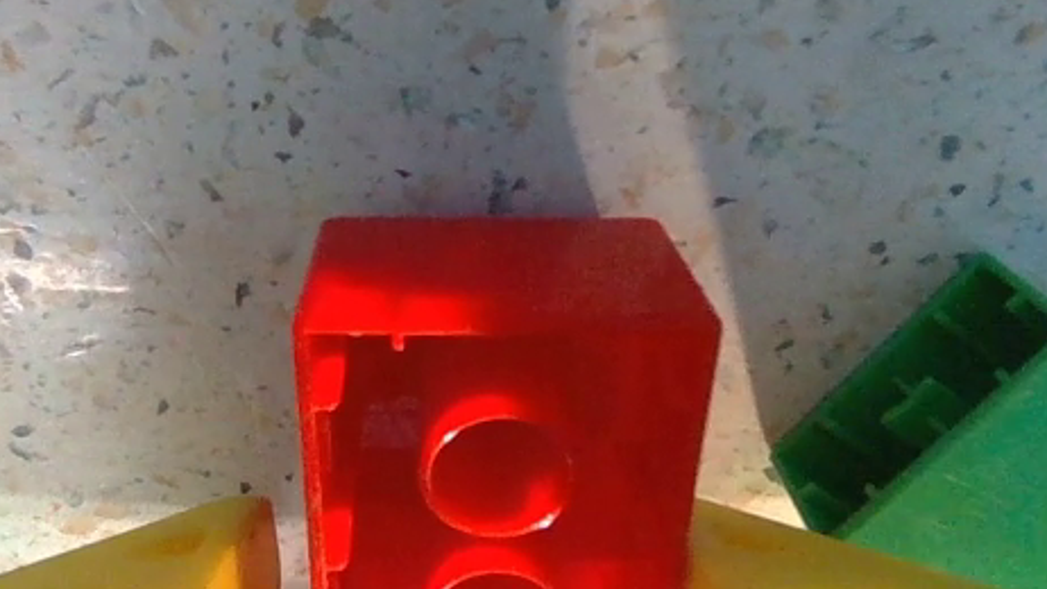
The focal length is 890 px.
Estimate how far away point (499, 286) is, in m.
0.070
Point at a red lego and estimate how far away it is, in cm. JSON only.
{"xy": [508, 372], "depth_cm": 6.7}
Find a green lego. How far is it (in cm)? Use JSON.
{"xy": [991, 447], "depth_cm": 8.1}
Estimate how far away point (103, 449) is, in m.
0.097
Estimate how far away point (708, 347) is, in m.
0.066
